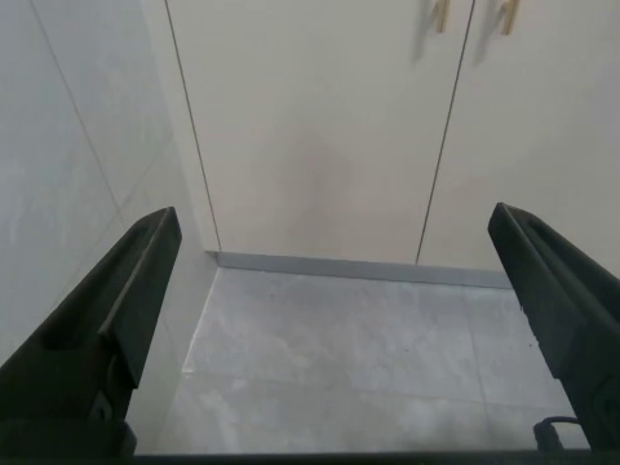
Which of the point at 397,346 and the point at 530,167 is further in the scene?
the point at 397,346

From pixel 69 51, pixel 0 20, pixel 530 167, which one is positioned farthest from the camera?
pixel 530 167

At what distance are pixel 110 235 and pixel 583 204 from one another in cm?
73.9

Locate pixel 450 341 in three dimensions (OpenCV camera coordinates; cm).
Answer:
(27.5, 21.5, 83.0)

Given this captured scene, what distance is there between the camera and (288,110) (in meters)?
0.63

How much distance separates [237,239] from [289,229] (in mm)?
111

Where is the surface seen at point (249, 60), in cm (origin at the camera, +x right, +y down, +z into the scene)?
(-8.5, -24.1, 58.7)

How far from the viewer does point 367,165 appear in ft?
2.27

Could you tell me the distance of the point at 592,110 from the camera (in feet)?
1.97

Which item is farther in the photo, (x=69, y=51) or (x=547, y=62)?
(x=547, y=62)

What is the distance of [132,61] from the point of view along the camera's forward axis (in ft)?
1.78

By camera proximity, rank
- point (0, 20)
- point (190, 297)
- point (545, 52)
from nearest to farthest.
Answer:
point (0, 20) < point (545, 52) < point (190, 297)

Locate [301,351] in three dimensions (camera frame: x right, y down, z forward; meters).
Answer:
(-0.018, 0.229, 0.807)

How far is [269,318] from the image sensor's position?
33.75 inches

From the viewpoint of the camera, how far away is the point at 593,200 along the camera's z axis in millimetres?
702

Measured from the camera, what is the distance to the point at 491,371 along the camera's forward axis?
78.2 centimetres

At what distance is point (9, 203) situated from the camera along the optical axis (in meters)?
0.38

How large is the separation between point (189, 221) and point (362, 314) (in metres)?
0.39

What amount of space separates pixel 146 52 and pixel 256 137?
19.4 centimetres

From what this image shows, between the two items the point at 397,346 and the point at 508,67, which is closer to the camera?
the point at 508,67

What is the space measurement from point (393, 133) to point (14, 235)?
19.88 inches

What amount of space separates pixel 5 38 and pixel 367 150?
47.3 cm

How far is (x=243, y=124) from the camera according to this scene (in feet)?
2.15
